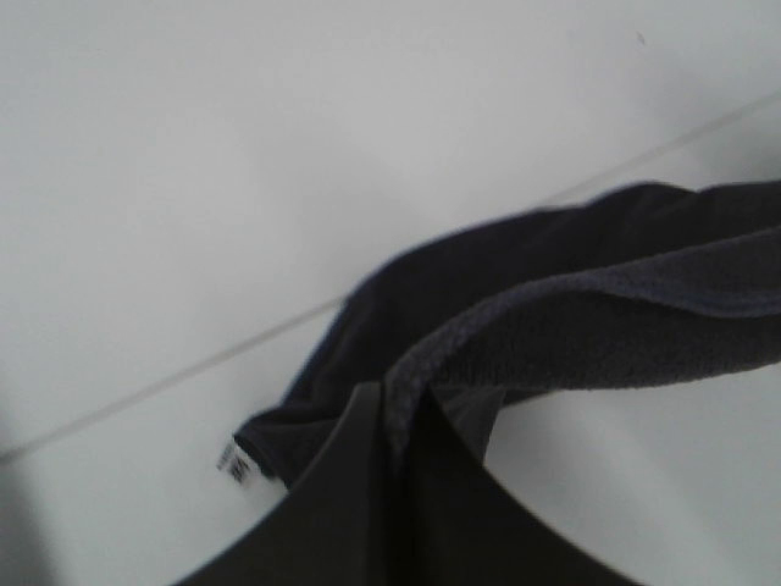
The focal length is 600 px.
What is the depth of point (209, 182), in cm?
39.8
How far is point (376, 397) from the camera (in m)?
0.107
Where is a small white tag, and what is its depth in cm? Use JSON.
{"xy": [237, 464], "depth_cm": 30.9}
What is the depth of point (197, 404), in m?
0.324
